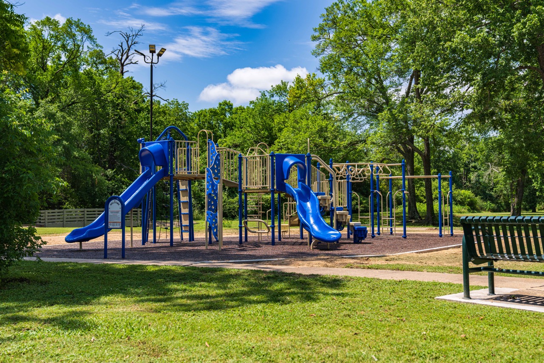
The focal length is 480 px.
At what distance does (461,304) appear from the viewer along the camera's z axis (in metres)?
6.00

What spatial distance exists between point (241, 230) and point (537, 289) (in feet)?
38.4

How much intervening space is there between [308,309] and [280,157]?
39.6 feet

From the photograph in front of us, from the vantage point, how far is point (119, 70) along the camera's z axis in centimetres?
4875

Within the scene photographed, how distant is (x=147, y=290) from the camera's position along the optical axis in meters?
7.42

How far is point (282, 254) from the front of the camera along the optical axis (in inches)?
536

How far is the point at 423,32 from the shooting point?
26609 mm

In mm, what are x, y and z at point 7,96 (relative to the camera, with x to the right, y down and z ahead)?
(-4685, -1508, 8539)

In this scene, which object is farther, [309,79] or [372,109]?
[309,79]

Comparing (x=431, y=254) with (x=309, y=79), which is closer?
(x=431, y=254)

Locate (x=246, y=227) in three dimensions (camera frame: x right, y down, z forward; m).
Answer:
(-0.93, 1.67, 17.39)

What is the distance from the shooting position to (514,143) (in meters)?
24.0

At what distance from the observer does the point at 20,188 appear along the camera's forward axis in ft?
24.8

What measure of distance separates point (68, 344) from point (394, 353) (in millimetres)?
2908

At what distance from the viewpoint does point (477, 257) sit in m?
6.40

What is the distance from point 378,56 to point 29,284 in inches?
1134

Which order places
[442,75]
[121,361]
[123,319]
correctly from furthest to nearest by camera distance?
[442,75]
[123,319]
[121,361]

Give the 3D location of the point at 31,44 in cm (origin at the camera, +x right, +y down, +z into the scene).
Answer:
(-1891, -1078, 3781)

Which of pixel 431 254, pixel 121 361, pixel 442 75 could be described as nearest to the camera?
pixel 121 361

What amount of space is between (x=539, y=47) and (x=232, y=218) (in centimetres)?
2924

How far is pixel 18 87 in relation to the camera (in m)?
34.6

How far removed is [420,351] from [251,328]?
168 centimetres

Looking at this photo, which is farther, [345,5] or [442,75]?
[345,5]
